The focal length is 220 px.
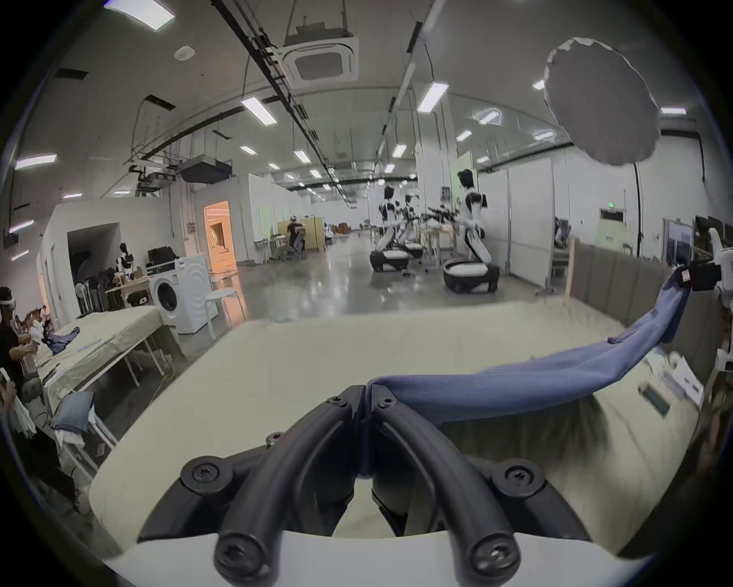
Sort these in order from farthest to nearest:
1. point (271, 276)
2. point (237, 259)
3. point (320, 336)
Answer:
point (237, 259)
point (271, 276)
point (320, 336)

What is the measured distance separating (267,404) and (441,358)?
535 millimetres

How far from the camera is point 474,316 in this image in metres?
0.927

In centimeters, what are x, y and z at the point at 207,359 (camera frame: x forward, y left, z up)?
(70.7, 65.0, -26.5)

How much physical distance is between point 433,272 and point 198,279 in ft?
11.755

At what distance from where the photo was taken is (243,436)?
0.385 metres

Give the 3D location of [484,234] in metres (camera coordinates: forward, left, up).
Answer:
(2.497, -1.529, 0.778)

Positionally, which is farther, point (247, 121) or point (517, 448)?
point (247, 121)

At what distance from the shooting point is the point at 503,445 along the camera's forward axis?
1.036 feet

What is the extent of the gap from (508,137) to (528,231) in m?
7.973

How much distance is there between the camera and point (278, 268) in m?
5.645

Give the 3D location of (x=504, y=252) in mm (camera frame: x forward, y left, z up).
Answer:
(3257, -2393, 729)

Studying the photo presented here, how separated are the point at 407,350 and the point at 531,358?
43.6 cm

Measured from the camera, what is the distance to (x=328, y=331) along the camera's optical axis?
0.895m

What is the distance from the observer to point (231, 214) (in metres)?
6.087

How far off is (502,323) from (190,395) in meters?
1.223

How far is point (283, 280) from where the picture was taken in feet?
13.825

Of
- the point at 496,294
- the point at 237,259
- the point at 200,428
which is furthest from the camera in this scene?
the point at 237,259

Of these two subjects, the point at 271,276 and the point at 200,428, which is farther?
the point at 271,276

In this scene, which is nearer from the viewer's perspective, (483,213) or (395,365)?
(395,365)

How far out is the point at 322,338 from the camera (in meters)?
0.848

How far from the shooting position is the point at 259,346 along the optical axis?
803 millimetres

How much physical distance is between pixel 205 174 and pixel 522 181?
7725mm
